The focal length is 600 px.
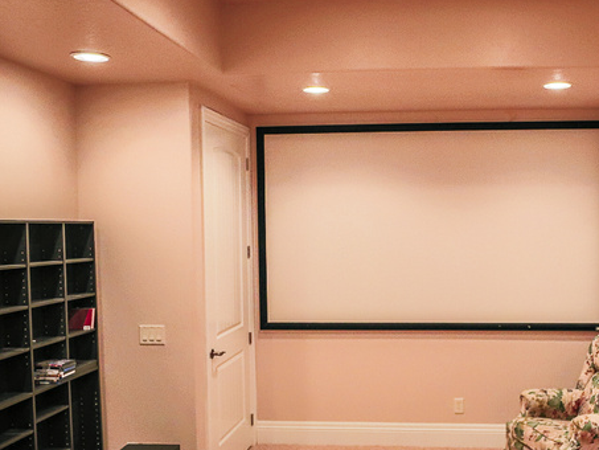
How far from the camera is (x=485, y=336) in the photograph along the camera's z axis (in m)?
4.23

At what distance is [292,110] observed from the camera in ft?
14.4

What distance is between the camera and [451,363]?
4290mm

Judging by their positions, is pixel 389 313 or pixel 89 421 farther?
pixel 389 313

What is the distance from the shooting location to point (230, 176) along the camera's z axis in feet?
13.9

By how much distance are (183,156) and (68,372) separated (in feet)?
4.37

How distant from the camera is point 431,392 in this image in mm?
4322

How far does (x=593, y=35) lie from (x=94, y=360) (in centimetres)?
334

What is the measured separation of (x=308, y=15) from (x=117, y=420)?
2.61 metres

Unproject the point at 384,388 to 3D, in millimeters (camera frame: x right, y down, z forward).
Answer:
(658, 1239, 4414)

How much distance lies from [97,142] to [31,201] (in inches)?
21.4

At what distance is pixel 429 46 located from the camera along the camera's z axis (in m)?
3.11

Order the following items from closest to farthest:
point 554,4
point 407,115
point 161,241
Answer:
point 554,4, point 161,241, point 407,115

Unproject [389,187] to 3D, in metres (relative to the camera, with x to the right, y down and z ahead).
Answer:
(0.69, -0.27, 4.38)

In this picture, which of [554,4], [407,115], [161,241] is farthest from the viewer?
[407,115]

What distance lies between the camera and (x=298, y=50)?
3.27 m

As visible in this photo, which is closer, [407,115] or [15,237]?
[15,237]

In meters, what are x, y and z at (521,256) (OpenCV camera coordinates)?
(1.64, 0.23, 4.17)

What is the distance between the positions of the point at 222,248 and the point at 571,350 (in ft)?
8.48

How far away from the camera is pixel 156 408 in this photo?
3.71 meters

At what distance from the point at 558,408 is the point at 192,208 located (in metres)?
2.65

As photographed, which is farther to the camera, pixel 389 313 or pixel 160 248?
pixel 389 313

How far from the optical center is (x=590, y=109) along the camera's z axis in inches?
158
